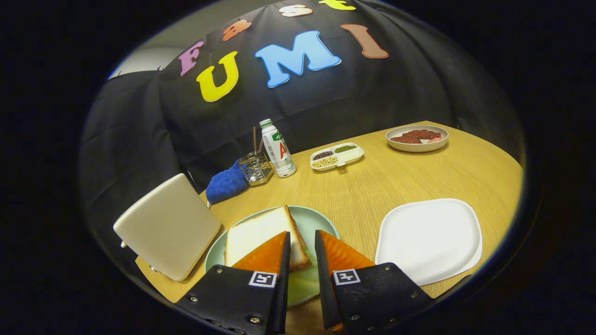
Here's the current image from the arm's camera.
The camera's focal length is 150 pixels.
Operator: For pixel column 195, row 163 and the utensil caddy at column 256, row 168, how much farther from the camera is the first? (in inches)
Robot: 13.8
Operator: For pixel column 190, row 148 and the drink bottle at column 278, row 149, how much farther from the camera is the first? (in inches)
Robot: 13.6
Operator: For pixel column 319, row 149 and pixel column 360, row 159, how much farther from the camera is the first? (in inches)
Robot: 8.8
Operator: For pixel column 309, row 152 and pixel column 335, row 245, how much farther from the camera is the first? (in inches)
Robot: 20.8
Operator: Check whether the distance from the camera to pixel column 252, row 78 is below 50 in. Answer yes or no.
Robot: Yes
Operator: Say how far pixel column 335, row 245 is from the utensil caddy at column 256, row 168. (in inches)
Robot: 16.8
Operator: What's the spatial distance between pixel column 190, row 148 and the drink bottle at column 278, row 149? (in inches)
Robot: 29.7
